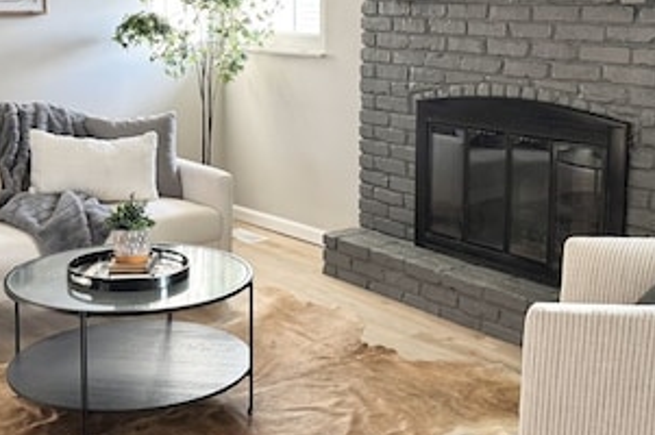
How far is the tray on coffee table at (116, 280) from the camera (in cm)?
322.6
